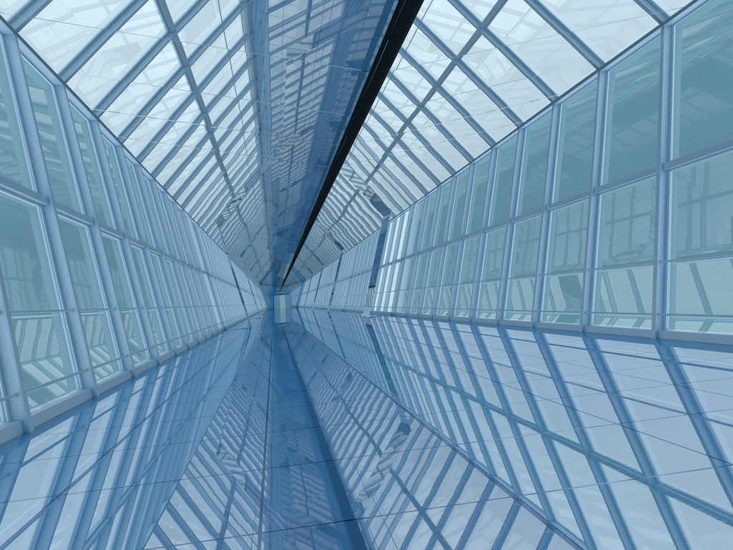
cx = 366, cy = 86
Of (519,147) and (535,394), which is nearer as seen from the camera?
(535,394)

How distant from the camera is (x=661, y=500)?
2.28 m

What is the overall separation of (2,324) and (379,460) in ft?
12.1

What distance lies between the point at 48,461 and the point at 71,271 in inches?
803

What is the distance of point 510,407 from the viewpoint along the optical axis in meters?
4.26

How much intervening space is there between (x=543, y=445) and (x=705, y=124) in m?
47.1

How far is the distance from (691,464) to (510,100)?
30.5 ft

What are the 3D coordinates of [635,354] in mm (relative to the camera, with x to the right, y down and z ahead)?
(2879, 2870, 6492)

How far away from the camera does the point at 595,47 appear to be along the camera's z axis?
31.9 ft

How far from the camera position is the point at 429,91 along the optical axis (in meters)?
9.41

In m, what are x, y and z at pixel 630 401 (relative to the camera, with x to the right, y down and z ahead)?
(1.79, 2.13, 4.10)

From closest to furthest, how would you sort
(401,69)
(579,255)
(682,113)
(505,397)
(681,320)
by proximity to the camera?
(505,397)
(401,69)
(579,255)
(681,320)
(682,113)

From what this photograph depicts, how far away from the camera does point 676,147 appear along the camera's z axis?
42080 millimetres

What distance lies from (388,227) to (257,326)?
6.73 meters

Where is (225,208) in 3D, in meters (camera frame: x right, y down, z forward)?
(-5.00, 4.34, 21.44)

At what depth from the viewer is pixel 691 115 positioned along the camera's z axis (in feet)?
144

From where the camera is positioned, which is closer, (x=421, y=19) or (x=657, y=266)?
(x=421, y=19)

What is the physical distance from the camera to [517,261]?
1220 inches

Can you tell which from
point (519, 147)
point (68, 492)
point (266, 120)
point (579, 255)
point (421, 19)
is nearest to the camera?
point (68, 492)

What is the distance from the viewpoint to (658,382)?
186 inches

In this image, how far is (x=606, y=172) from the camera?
1507 inches

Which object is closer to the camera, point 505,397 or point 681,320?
point 505,397

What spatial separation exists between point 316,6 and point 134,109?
5.87 m
